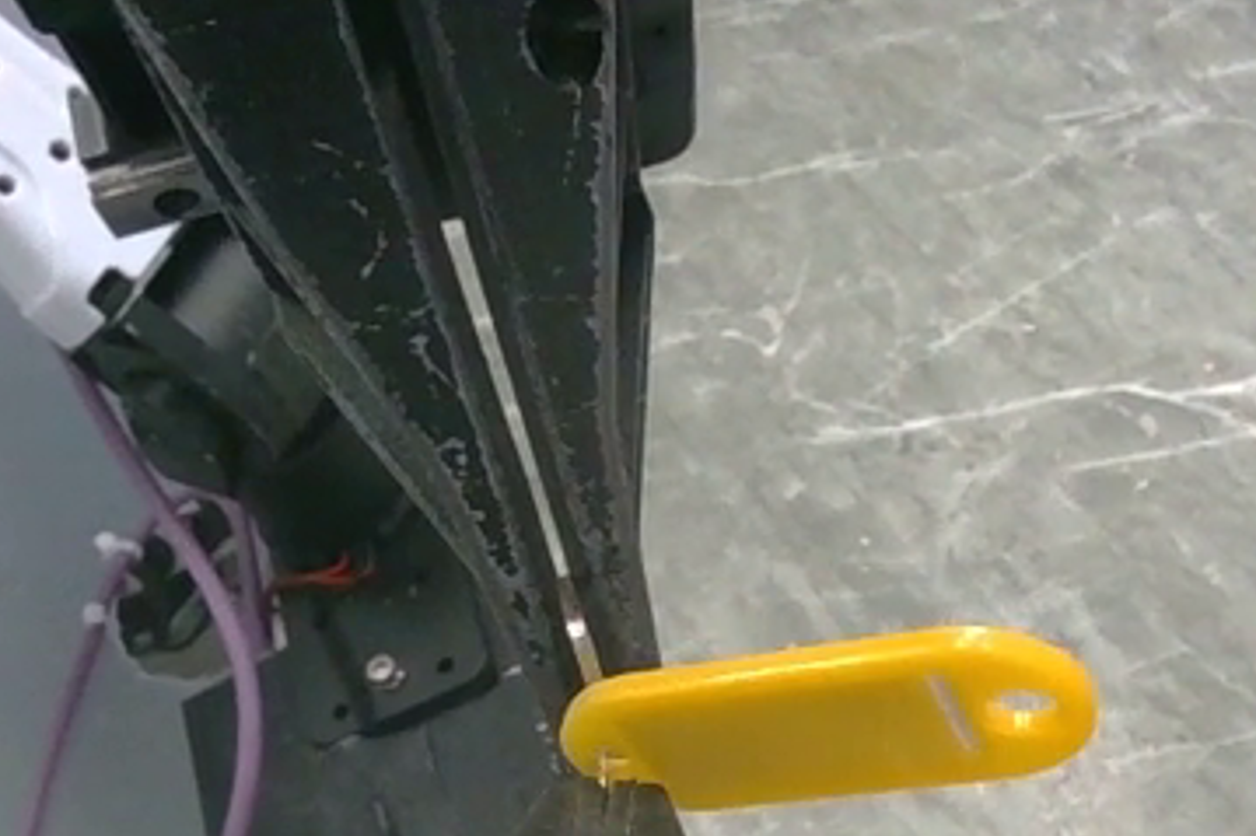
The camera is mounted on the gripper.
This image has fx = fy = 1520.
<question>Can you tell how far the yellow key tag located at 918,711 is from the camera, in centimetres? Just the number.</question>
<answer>13.4</answer>
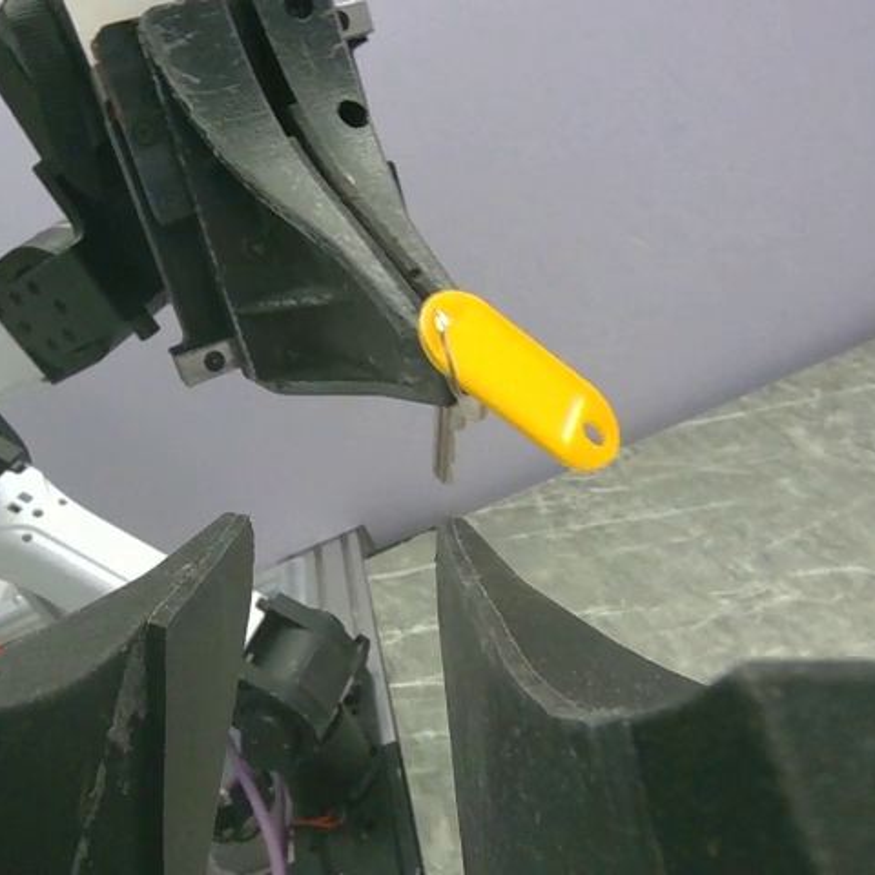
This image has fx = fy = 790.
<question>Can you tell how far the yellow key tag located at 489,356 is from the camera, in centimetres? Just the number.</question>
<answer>15.6</answer>
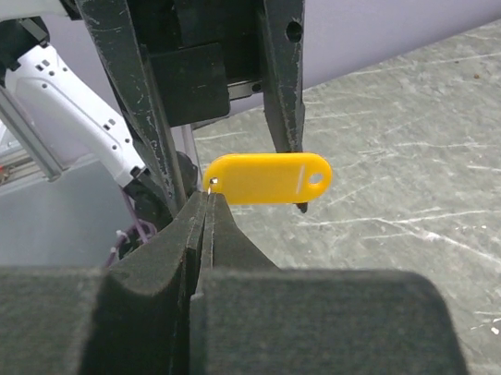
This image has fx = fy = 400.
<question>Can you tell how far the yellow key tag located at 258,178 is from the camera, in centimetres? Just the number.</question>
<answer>14.7</answer>
